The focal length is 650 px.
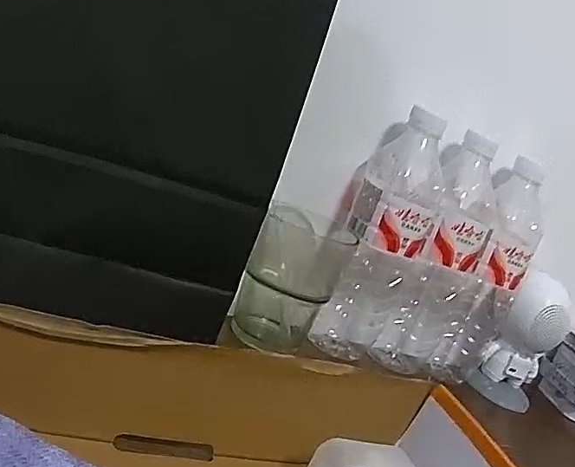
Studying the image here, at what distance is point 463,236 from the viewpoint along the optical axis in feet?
1.85

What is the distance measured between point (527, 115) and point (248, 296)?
0.33m

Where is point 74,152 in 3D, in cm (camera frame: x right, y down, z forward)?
(-12.9, -5.2, 38.2)

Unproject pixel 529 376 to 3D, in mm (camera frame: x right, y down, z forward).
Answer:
(270, 144, 663)

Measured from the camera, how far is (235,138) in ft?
1.33

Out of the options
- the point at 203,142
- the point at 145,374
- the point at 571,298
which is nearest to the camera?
the point at 145,374

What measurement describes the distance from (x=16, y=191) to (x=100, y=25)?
117 millimetres

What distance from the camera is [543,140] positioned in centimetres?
62.6

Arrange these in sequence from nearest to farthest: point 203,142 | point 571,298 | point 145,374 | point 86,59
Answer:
point 145,374 < point 86,59 < point 203,142 < point 571,298

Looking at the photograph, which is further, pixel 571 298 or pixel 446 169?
pixel 571 298

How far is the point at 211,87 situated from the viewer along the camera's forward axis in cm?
39.4

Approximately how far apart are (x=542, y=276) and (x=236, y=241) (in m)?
0.36

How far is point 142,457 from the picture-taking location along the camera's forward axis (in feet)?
1.09

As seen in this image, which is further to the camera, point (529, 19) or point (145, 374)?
point (529, 19)

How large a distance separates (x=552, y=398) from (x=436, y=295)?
0.25m

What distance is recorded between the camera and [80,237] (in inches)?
15.71

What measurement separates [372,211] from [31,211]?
0.28 metres

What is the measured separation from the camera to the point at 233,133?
40.5cm

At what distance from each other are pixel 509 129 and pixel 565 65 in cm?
9.7

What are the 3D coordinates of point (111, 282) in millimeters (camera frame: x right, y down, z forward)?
(-115, 31, 412)

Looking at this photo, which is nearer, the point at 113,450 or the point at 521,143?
the point at 113,450

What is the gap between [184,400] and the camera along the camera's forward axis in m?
0.34

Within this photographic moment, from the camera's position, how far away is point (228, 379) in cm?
34.4
